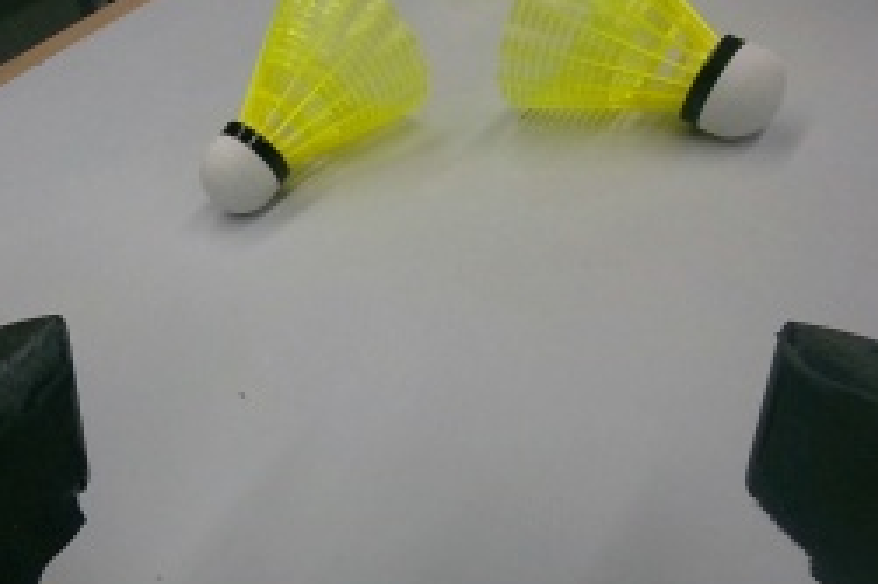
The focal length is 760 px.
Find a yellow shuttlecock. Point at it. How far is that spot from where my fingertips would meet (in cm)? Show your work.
Where the fingertips would meet: pixel (432, 428), depth ≈ 11.2 cm
Yellow shuttlecock: pixel (613, 50), depth ≈ 23.0 cm
Ahead = object depth - fingertip depth = 23.0 - 11.2 = 11.8 cm
Right of the fingertips ≈ 6.7 cm
Down from the fingertips ≈ -10.8 cm
Total distance = √(ahead² + right² + down²) = √(11.8² + 6.7² + (-10.8)²) = 17.3 cm
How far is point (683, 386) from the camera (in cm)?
17.1
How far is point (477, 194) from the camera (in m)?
0.242
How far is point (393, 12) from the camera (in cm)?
24.9
